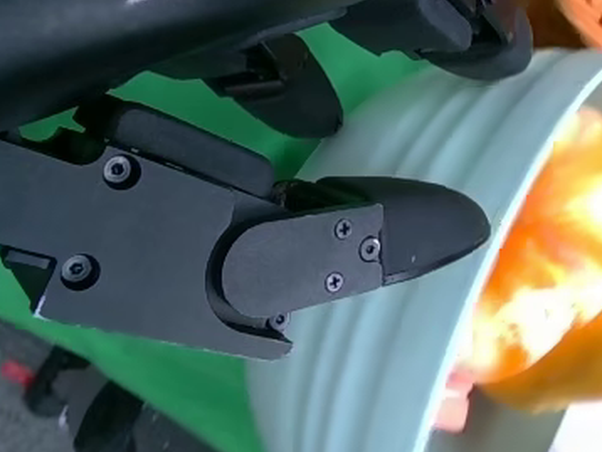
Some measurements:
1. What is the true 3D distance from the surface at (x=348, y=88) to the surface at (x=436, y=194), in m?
Approximately 0.159 m
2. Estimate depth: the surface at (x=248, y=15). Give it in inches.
Approximately 3.1 in
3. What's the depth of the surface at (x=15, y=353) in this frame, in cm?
Approximately 98.9 cm
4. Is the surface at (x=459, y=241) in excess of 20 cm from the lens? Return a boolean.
False
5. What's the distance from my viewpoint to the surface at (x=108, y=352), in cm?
Approximately 27.7 cm
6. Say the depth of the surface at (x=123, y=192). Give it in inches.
Approximately 4.1 in
